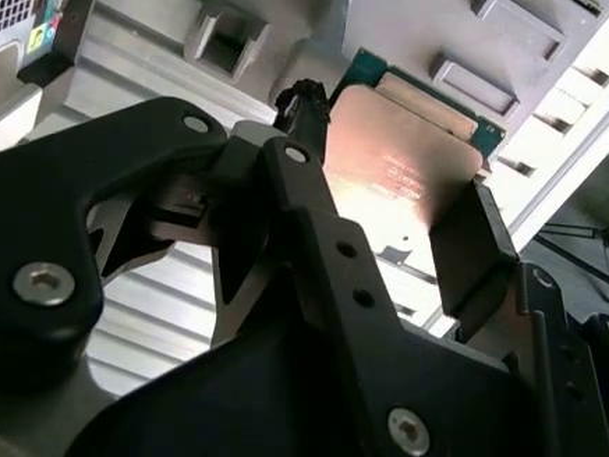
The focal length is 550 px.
**I'd like the distance from the camera to the spot at (0, 123). [cm] Just the number.**
28.7

**I'd like the distance from the camera to the spot at (204, 420). [cm] Just the number.**
6.4

**I'd like the distance from the camera to the spot at (347, 343). [cm] Just the number.**
7.3

**I'd like the distance from the camera to the spot at (328, 75). [cm] Just the number.**
20.7

**I'd like the distance from the camera to the spot at (294, 35). [cm] Just the number.**
33.9

**I'd like the distance from the camera to the spot at (489, 276). [cm] Just the number.**
13.0

